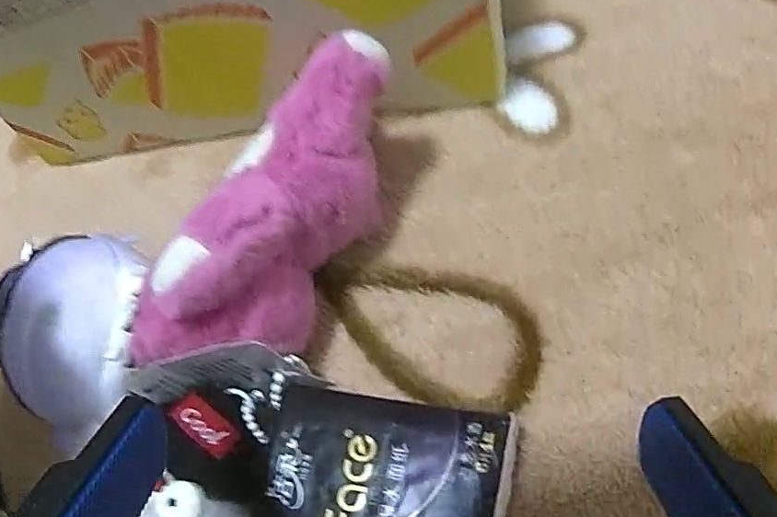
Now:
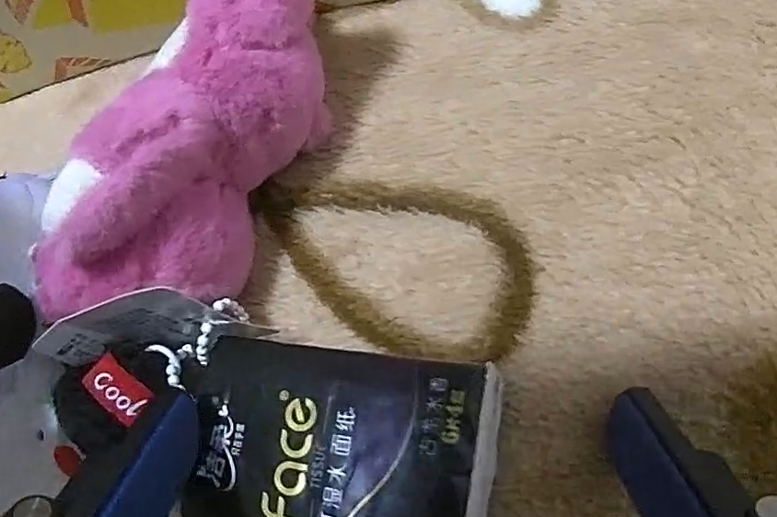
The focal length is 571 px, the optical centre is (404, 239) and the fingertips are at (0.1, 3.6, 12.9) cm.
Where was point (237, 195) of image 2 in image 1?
[305, 273]
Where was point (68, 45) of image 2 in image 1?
[141, 123]
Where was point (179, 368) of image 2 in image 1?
[254, 408]
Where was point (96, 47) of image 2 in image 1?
[167, 128]
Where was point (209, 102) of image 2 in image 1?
[292, 199]
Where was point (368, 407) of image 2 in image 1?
[419, 444]
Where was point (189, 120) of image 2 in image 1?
[277, 213]
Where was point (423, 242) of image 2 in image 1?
[454, 318]
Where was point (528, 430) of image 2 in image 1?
[533, 467]
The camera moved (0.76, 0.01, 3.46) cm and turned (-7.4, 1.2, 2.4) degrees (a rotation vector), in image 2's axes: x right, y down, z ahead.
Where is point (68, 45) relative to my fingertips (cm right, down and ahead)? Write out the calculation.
In image 1: (141, 123)
Lens distortion: too large to triangulate
Estimated depth ≈ 18.6 cm
Right of the camera ≈ -13.2 cm
Down from the camera ≈ -7.6 cm
Offset = (right, down, depth) - fingertips = (-13.2, -7.6, 18.6) - (0.1, 3.6, 12.9) = (-13.3, -11.2, 5.7) cm
Would the fingertips close on that exact spot? no
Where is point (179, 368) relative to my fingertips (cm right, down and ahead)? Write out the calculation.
In image 1: (254, 408)
Lens distortion: too large to triangulate
Estimated depth ≈ 11.7 cm
Right of the camera ≈ -5.0 cm
Down from the camera ≈ 2.9 cm
Offset = (right, down, depth) - fingertips = (-5.0, 2.9, 11.7) - (0.1, 3.6, 12.9) = (-5.1, -0.7, -1.2) cm
Would the fingertips close on that exact spot? no
